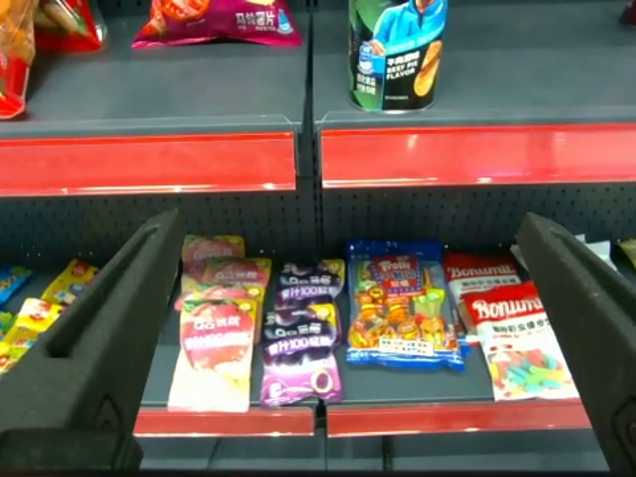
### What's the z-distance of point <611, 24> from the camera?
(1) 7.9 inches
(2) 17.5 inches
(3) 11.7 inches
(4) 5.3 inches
2

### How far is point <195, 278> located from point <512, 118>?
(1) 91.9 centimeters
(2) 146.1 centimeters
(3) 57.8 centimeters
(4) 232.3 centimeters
3

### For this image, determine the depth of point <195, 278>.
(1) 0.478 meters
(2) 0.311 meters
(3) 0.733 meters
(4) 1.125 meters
3

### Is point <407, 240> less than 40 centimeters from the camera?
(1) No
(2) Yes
1

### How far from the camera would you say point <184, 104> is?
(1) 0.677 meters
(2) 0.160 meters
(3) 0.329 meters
3

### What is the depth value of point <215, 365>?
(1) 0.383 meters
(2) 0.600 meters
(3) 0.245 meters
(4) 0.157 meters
2

